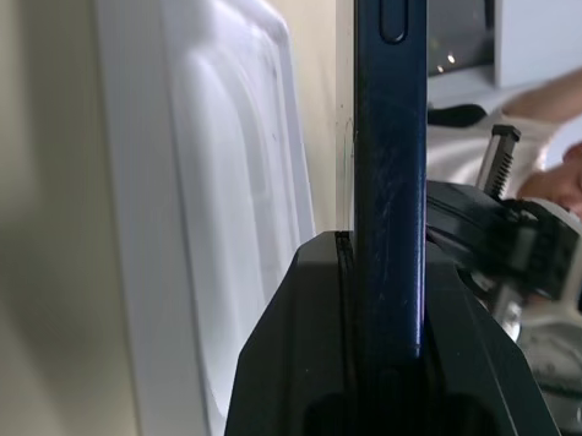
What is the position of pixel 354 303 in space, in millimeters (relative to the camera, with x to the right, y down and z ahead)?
(9, 11, 64)

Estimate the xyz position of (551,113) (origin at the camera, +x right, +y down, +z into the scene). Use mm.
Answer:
(486, -195, 861)

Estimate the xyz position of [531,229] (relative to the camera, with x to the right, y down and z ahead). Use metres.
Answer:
(0.117, 0.006, 0.227)

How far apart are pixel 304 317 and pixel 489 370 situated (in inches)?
1.00

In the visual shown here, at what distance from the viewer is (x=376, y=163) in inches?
2.42

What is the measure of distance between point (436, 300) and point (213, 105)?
0.139 metres

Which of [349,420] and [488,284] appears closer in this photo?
[349,420]

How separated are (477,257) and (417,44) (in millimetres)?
190

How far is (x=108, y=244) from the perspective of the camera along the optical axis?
127 millimetres

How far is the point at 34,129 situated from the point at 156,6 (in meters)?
0.061

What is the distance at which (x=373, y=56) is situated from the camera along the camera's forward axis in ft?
0.202

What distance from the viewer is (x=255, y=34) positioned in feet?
0.780

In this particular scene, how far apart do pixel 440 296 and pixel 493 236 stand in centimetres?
17.7

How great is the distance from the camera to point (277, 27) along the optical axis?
0.819ft

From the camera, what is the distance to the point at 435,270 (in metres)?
0.077

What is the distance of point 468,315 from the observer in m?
0.069

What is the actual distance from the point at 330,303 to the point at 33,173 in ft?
0.253

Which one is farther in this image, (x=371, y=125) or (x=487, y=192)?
(x=487, y=192)

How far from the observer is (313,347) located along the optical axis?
0.209 feet

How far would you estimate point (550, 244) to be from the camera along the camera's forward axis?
21.8 centimetres
